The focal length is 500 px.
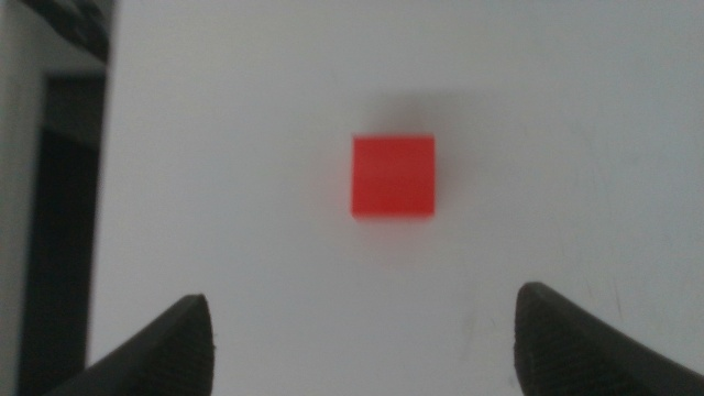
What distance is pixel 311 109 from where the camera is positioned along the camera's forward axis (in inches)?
14.08

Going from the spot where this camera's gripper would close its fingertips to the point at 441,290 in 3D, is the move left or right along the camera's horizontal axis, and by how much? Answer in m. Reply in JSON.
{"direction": "right", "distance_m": 0.052}

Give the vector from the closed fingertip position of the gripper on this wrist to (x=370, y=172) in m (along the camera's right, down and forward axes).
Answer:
(0.004, -0.045, 0.176)

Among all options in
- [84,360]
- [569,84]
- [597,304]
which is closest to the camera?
[597,304]

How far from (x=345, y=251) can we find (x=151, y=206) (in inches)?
5.63

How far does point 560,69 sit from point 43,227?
417mm

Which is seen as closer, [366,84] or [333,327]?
[333,327]

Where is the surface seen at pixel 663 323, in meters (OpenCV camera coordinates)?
(0.194, 0.078, 0.316)

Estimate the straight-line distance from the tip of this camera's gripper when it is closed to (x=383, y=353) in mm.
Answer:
223

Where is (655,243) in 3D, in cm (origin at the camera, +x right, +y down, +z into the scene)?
(19.3, 2.8, 32.4)

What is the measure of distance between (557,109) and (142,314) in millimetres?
318

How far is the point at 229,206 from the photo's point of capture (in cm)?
35.1

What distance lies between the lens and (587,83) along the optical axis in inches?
13.52

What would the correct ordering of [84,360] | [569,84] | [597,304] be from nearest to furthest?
[597,304] → [569,84] → [84,360]

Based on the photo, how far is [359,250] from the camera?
340 mm

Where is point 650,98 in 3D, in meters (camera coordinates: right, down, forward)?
(0.198, -0.069, 0.338)

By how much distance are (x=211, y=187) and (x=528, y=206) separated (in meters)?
0.220

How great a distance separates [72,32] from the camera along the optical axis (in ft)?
1.424

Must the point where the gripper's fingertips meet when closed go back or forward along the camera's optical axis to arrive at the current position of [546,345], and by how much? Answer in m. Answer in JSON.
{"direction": "back", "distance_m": 0.018}

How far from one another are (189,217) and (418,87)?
186mm

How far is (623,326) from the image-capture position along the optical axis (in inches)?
12.53

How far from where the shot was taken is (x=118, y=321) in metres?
0.347

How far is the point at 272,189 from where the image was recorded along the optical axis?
1.151ft

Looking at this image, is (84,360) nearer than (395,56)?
No

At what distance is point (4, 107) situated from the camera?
0.386 metres

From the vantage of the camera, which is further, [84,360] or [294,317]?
[84,360]

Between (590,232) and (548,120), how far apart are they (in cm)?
8.0
